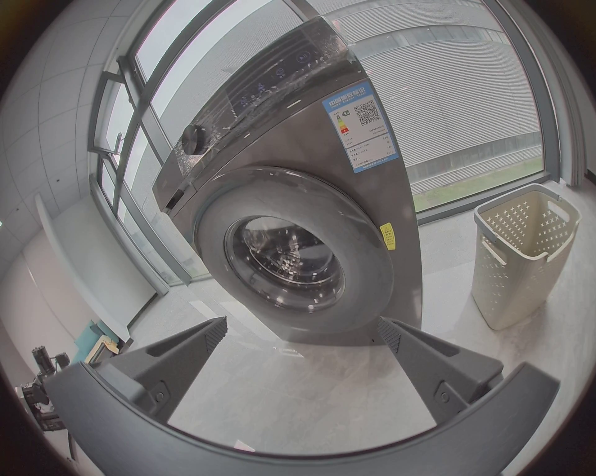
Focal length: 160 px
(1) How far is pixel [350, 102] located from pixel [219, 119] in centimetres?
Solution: 20.8 cm.
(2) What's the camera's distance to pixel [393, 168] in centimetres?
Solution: 19.7 cm.
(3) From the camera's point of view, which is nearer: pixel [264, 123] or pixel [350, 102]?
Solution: Pixel [350, 102].
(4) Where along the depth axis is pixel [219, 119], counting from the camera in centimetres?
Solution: 21.6 cm.
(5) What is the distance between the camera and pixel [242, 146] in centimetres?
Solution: 23.6 cm.
